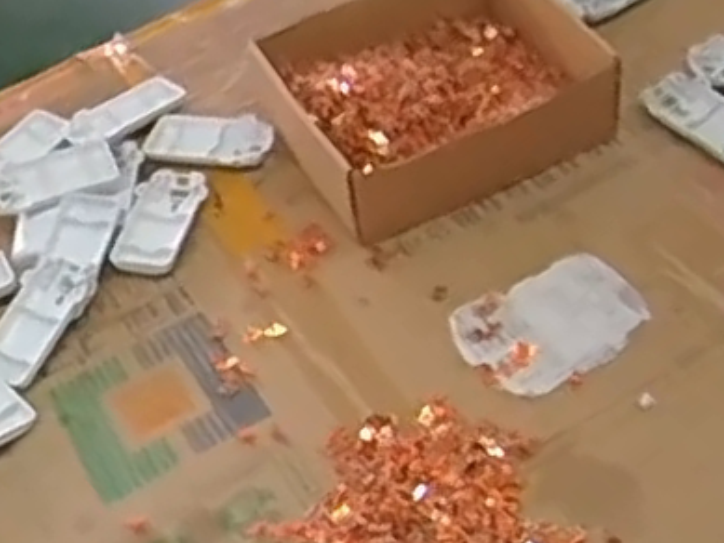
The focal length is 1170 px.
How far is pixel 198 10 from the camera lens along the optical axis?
97.8cm

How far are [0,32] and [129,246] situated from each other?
1.483 metres

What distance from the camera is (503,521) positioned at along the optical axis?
2.086 ft

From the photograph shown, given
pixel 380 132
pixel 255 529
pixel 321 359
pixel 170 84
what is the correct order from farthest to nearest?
1. pixel 170 84
2. pixel 380 132
3. pixel 321 359
4. pixel 255 529

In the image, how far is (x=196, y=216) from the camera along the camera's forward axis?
80.7cm

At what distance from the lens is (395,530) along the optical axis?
64.0 centimetres

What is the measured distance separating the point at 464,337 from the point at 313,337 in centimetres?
9.4

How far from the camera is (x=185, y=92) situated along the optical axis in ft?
2.952

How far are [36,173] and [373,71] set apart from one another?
0.834 ft

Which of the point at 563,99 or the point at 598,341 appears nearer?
the point at 598,341

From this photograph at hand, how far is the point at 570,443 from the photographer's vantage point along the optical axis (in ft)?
2.191

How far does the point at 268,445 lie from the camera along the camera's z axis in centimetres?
68.5

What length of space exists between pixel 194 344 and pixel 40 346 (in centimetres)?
9.9

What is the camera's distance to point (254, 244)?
2.592ft

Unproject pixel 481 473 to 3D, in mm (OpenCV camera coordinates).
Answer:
(66, 113, 656)

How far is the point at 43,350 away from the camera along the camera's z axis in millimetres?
741

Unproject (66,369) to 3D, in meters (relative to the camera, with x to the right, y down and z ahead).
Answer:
(-0.189, 0.062, 0.743)

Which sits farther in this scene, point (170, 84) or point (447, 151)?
point (170, 84)

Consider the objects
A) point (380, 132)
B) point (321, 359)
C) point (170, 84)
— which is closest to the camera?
point (321, 359)

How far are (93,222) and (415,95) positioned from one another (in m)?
0.236

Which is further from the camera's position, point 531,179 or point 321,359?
point 531,179

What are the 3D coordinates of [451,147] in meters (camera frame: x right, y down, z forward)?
(0.058, -0.081, 0.776)

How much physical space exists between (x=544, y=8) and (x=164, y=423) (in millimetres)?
391
